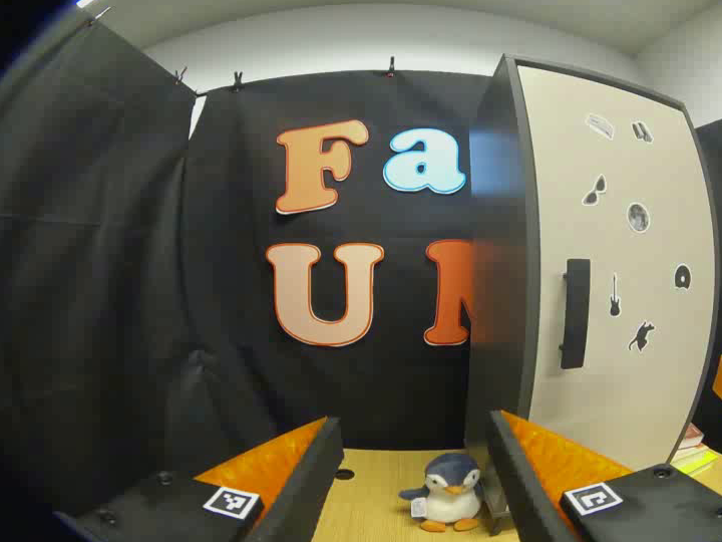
**In this image, which is closer: the toy penguin near (445, 493) or point (438, 42)?**
toy penguin near (445, 493)

**Which is the more distant of point (402, 288) and point (507, 246)?**
point (402, 288)

**Depth to point (446, 95), please. (Unit: centimetres)**
84.0

